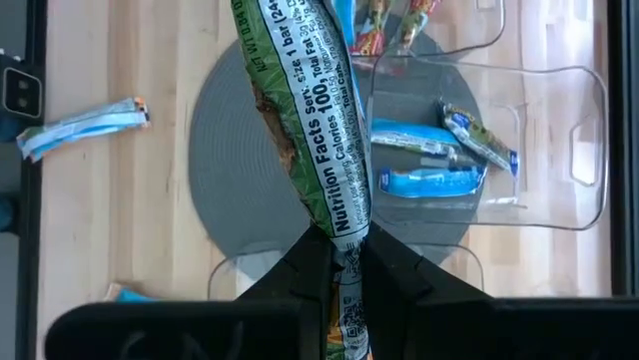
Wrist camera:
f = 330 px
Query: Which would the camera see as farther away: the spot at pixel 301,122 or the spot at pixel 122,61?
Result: Farther: the spot at pixel 122,61
